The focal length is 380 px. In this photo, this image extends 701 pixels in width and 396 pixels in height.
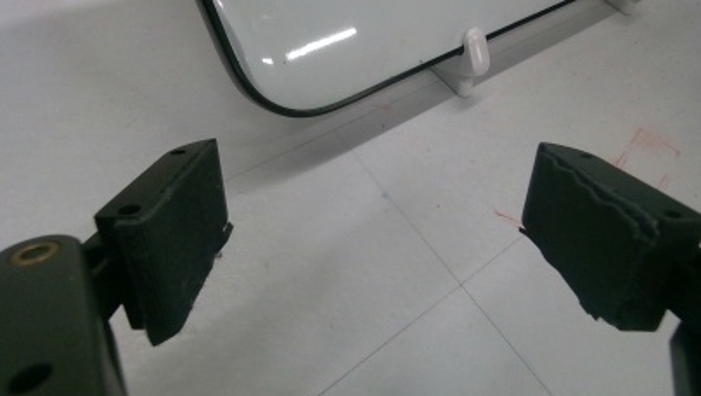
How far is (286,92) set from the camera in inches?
5.69

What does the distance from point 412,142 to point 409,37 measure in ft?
0.159

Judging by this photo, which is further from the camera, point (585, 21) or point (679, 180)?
point (585, 21)

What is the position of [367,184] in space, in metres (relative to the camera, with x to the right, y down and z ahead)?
(0.008, -0.006, 0.170)

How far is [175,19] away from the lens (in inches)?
8.25

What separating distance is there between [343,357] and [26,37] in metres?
0.219

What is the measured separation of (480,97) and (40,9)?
0.241 metres

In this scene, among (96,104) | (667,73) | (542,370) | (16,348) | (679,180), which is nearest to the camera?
(16,348)

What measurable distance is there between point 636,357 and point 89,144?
24.3 cm

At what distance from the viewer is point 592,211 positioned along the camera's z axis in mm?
76

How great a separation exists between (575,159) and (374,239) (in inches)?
3.44

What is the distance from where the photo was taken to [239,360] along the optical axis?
128mm

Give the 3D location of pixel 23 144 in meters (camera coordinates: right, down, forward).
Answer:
(-0.139, -0.023, 0.160)

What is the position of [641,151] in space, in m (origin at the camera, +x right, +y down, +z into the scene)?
(0.159, -0.026, 0.203)

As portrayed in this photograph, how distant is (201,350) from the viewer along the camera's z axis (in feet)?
0.421

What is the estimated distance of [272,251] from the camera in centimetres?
14.9

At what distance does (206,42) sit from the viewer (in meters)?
0.203

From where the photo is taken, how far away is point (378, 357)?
0.134 metres

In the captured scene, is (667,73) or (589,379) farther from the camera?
(667,73)

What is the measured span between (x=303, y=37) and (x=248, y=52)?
0.022m

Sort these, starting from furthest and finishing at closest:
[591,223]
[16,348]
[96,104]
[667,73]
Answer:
[667,73] → [96,104] → [591,223] → [16,348]

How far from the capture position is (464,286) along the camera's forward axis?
152 millimetres

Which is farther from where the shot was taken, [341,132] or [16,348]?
[341,132]
